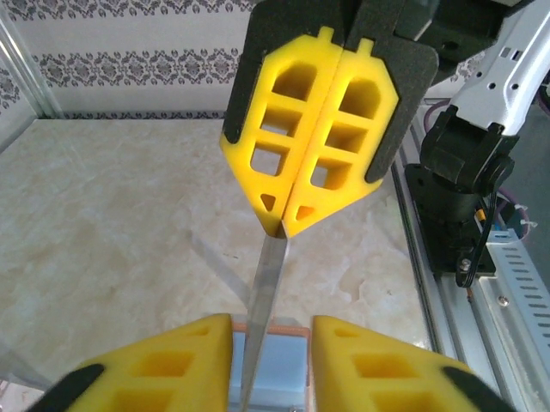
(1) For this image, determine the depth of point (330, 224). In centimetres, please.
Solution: approximately 46.0 cm
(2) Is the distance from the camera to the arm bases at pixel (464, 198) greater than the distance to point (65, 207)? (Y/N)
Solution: N
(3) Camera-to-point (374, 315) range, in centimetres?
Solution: approximately 36.6 cm
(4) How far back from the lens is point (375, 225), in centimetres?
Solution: approximately 45.4 cm
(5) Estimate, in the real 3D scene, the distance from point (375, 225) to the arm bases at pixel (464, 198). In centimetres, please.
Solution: approximately 11.0 cm
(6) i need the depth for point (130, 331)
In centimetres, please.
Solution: approximately 36.9 cm
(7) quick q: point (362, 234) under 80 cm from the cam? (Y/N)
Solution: Y
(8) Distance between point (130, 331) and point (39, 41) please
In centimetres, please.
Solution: approximately 63.6 cm
